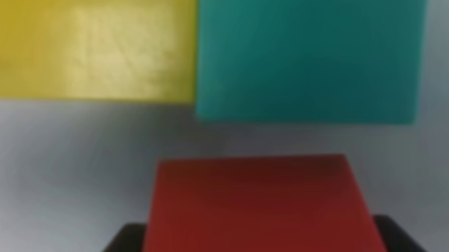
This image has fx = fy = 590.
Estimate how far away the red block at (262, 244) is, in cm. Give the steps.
True span: about 3.9 cm
Edges: (145, 244), (381, 244)
Span in pixels = 381 - 145 = 236 px
Distance from the camera = focal length * true span / span in pixels = 590 * 3.9 / 236 = 9.8 cm
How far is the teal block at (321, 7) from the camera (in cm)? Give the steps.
True span: about 3.6 cm
Edges: (199, 5), (423, 10)
Span in pixels = sqrt((423 - 199)^2 + (10 - 5)^2) = 224 px
Distance from the camera = focal length * true span / span in pixels = 590 * 3.6 / 224 = 9.5 cm
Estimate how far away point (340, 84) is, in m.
0.098
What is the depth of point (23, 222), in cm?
15.8
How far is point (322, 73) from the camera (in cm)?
9.8
